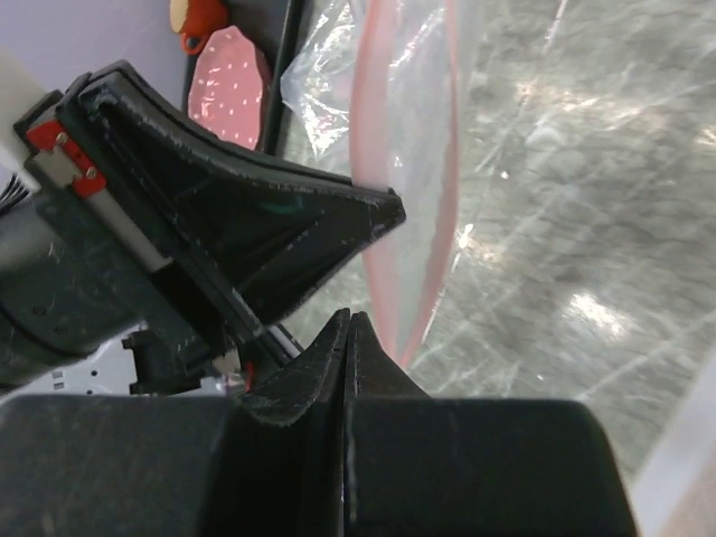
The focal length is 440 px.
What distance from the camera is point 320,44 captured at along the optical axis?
431 mm

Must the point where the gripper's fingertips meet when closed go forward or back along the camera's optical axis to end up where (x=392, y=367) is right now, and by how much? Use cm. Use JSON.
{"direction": "back", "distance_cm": 5.6}

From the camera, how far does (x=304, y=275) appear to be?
18.0cm

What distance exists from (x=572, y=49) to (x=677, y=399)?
8.19 inches

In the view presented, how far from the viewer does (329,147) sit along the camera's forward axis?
1.414 ft

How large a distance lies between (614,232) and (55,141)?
10.34 inches

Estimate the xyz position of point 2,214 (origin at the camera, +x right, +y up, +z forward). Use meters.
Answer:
(-0.114, 0.016, 0.136)

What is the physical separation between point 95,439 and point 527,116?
301mm

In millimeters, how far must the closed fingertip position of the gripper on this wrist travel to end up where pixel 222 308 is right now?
47

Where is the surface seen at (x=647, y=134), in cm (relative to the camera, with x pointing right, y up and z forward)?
(15.2, 7.1, 23.6)

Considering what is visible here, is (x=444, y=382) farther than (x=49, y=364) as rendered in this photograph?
Yes

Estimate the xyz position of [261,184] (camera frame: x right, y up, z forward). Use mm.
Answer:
(-36, 28, 152)

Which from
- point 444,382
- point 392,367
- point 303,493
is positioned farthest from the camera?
point 444,382

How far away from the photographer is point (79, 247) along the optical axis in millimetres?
121

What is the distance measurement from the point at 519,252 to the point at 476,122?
0.321 ft

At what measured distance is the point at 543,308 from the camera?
0.285 meters

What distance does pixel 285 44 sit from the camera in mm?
449

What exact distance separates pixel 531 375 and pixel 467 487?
0.289 m

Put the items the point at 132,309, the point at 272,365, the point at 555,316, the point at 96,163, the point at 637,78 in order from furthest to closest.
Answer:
1. the point at 272,365
2. the point at 555,316
3. the point at 637,78
4. the point at 132,309
5. the point at 96,163

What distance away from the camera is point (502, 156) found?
298 mm

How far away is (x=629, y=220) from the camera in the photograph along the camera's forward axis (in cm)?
24.5

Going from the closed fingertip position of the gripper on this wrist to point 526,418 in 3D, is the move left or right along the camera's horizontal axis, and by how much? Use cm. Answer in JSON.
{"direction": "right", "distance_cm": 1.7}

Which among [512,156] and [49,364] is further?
[512,156]

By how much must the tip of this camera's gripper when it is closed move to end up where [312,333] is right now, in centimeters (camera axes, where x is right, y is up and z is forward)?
(-5.3, -5.4, 32.3)

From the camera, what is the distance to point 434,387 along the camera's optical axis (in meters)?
0.355

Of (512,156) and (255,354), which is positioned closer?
(512,156)

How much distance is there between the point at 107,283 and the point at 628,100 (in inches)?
10.51
